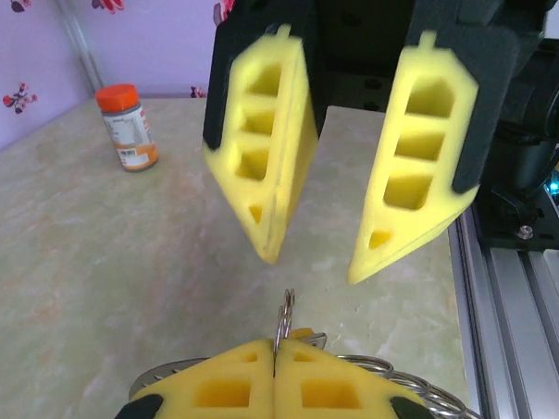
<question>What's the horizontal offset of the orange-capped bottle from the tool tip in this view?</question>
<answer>From here, 19.7cm left.</answer>
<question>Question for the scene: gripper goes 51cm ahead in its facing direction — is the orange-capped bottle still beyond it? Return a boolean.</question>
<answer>false</answer>
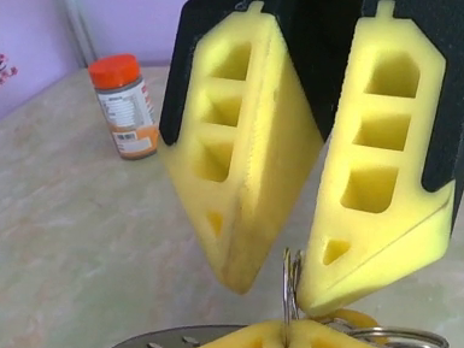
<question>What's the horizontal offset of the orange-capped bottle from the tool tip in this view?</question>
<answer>From here, 18.0cm left.</answer>
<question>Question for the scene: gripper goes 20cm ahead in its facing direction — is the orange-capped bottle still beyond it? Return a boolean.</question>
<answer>true</answer>
